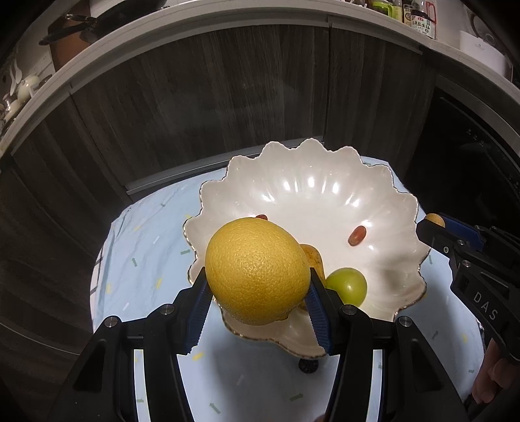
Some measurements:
gripper opening for the large yellow citrus fruit at <257, 267>: 2.2 inches.
the large yellow citrus fruit at <257, 267> to the white scalloped bowl at <317, 192> straight line: 9.2 inches.
nearer to lens (the white scalloped bowl / the large yellow citrus fruit at <257, 267>): The large yellow citrus fruit.
